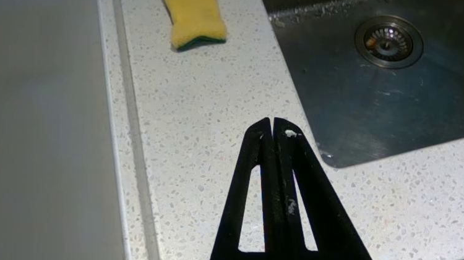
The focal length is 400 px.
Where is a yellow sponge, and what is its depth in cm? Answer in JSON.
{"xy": [191, 6], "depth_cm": 41.6}
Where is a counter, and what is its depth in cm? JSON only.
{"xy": [191, 101], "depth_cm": 38.1}
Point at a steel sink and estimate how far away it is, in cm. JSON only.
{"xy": [400, 89], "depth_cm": 65.1}
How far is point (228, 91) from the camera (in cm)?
38.6
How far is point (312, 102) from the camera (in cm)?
64.1
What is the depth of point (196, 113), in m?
0.374
